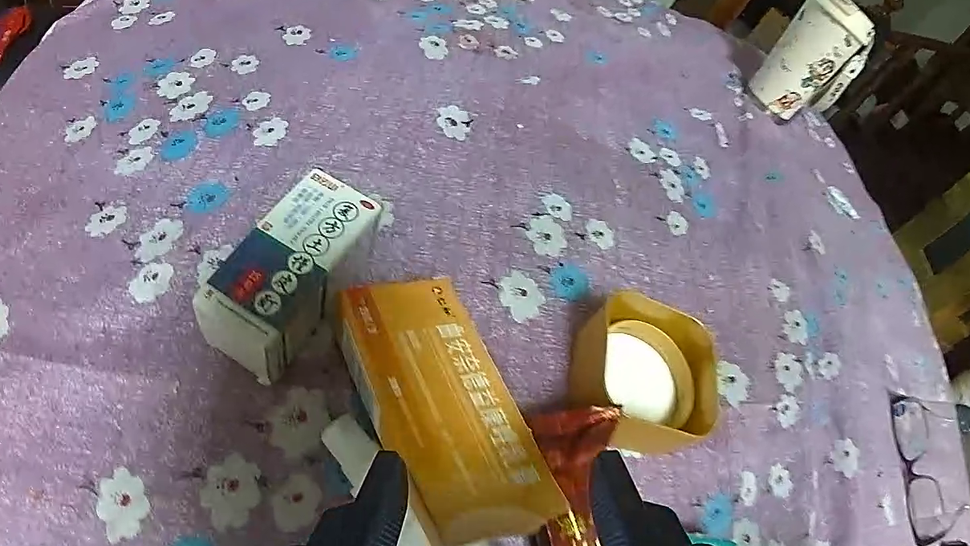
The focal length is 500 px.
viewer distance to the orange box near (428, 383) (cm): 16.0
breadth of the orange box near (428, 383) (cm): 4.5
